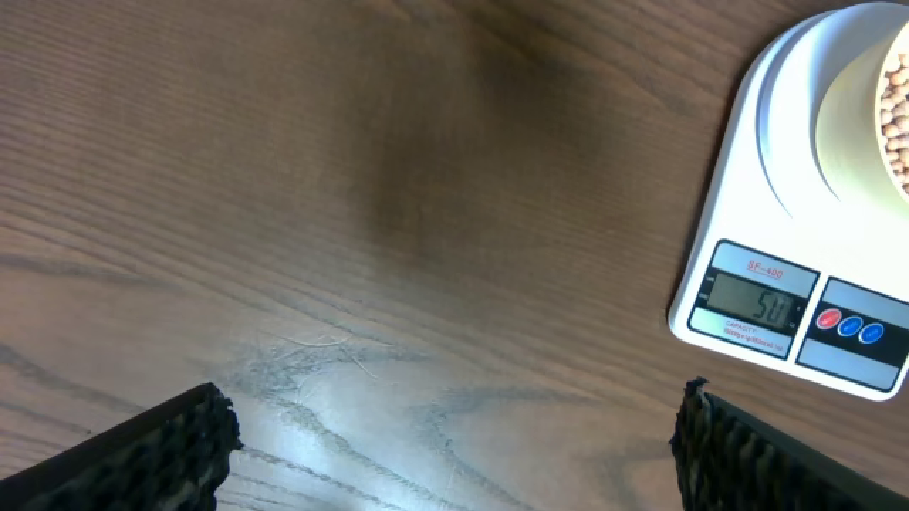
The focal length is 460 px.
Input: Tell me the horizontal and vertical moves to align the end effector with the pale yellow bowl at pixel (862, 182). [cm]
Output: right 20.4 and up 0.5
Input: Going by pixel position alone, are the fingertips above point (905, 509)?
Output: yes
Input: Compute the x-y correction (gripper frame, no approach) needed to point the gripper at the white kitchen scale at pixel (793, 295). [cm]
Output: right 19.5 and down 6.6
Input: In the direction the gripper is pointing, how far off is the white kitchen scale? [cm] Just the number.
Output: 15.8
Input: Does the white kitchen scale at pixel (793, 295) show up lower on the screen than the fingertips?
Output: no
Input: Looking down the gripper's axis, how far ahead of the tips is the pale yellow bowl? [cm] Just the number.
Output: 15.2
